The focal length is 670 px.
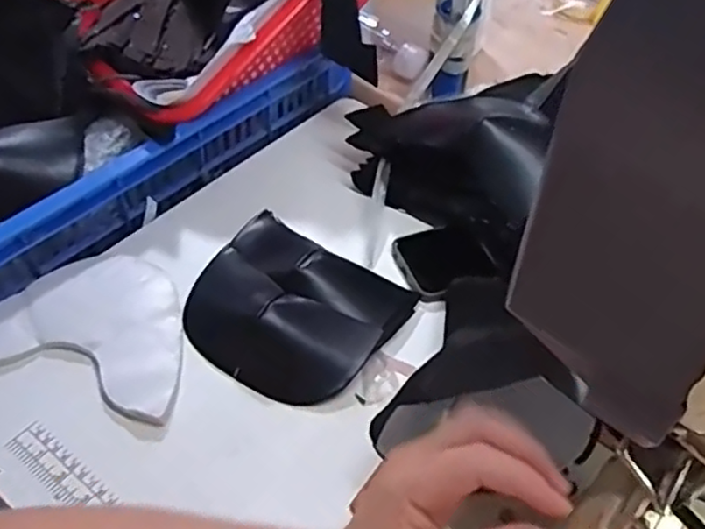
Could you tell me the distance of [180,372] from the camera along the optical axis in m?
0.516

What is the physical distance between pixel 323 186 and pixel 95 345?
26.6 cm

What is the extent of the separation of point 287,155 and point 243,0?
157 millimetres

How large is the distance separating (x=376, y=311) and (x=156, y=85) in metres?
0.304

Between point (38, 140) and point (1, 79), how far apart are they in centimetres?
8.5

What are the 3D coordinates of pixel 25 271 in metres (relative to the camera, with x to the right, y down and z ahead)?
(-0.286, 0.006, 0.589)

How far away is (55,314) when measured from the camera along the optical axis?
0.533m

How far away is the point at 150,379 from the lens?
1.660 ft

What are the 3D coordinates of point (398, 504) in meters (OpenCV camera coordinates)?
(0.021, 0.110, 0.305)

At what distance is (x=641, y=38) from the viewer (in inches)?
4.87

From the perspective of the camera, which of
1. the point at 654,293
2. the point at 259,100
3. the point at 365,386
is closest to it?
the point at 654,293

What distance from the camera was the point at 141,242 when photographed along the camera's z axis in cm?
60.5

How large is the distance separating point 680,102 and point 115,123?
0.601 metres

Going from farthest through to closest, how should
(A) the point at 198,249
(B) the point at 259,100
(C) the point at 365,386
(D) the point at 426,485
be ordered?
(B) the point at 259,100 → (A) the point at 198,249 → (C) the point at 365,386 → (D) the point at 426,485

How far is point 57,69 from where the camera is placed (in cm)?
62.7

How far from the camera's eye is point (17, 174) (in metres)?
0.573

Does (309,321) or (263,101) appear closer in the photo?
(309,321)

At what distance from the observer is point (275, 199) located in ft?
2.167

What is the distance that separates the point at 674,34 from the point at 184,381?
45.3 centimetres

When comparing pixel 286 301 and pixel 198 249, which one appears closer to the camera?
pixel 286 301

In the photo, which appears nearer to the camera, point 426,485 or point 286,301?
point 426,485

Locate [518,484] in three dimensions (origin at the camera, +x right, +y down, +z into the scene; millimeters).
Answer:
(73, 97, 291)

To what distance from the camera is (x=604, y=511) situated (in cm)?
30.5
